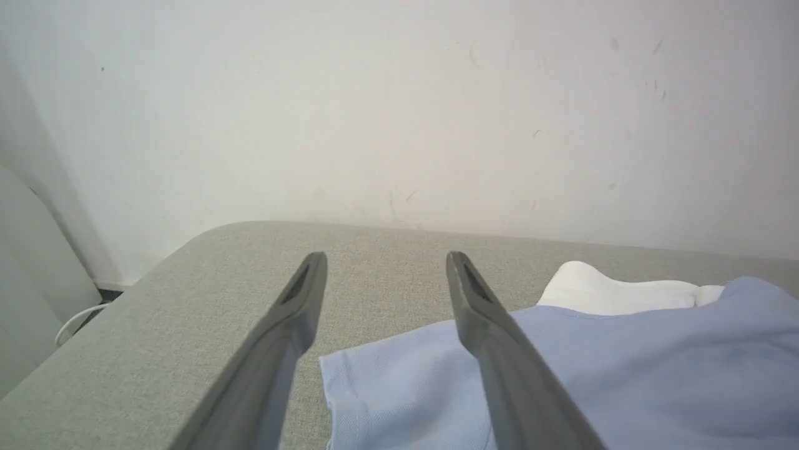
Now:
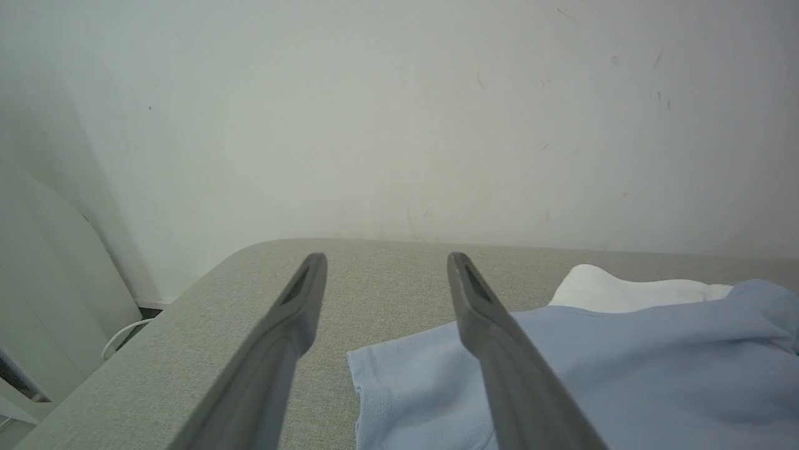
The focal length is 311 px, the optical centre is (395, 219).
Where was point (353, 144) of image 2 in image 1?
[332, 120]
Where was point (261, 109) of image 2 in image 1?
[230, 76]
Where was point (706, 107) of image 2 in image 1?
[701, 100]
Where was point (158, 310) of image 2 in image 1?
[119, 292]
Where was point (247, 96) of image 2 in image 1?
[214, 61]
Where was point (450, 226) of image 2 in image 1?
[434, 212]
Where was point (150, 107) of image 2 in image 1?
[103, 69]
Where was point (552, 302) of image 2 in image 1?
[541, 301]
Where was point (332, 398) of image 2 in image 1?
[301, 411]
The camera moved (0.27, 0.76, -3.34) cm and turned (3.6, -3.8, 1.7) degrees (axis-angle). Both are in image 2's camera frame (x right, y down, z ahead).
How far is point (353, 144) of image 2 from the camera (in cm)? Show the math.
Match in image 1: (332, 120)
Lens distortion: small
With the camera's turn undone = (332, 120) rotated by (-3.6, 3.8, -1.7) degrees = (352, 144)
Shift in x = 352 - 353 = -1 px, too small to triangulate
Depth ≈ 58.7 cm
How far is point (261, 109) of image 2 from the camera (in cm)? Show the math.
Match in image 1: (230, 76)
Lens distortion: small
With the camera's turn undone = (230, 76) rotated by (-3.6, 3.8, -1.7) degrees = (256, 107)
Shift in x = 256 - 261 = -5 px, too small to triangulate
Depth ≈ 58.2 cm
